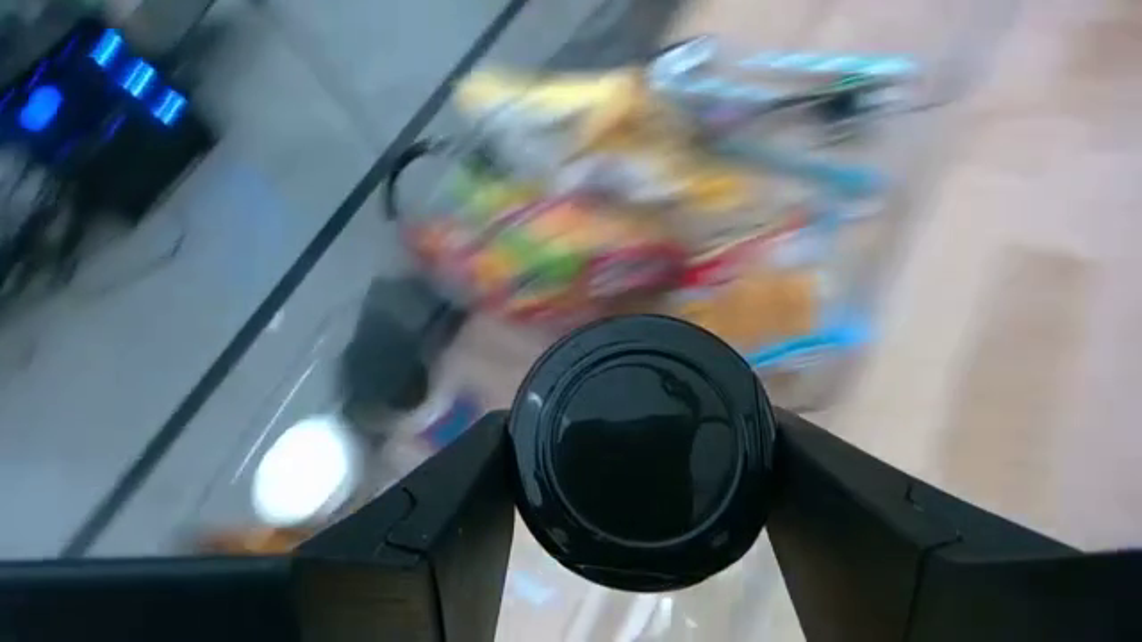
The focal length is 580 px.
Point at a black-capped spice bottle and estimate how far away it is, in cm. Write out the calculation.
Position in the image: (643, 448)
Edges: (632, 317), (657, 590)
Size in the image = √((657 - 632)² + (590 - 317)²) = 274 px
Physical size ≈ 4.2 cm
Depth = focal length × physical size / size in the image = 580 × 4.2 / 274 = 8.9 cm
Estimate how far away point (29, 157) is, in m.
1.73
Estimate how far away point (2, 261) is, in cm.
195.8
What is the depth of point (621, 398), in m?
0.09
